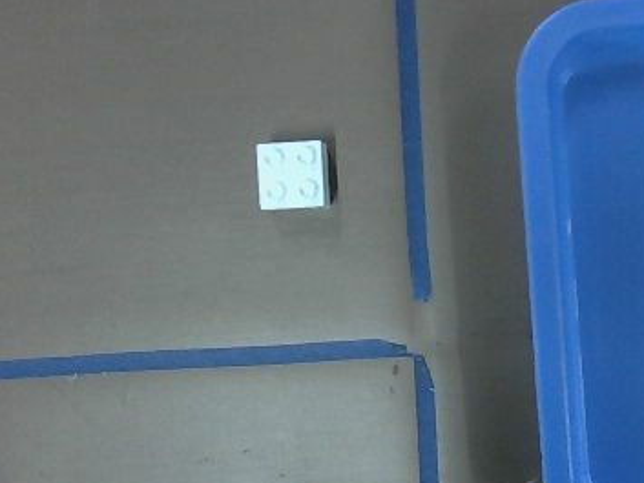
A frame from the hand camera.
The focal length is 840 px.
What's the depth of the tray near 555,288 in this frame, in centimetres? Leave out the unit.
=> 40.5
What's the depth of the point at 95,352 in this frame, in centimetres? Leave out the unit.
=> 49.1
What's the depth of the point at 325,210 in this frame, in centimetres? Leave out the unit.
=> 47.1
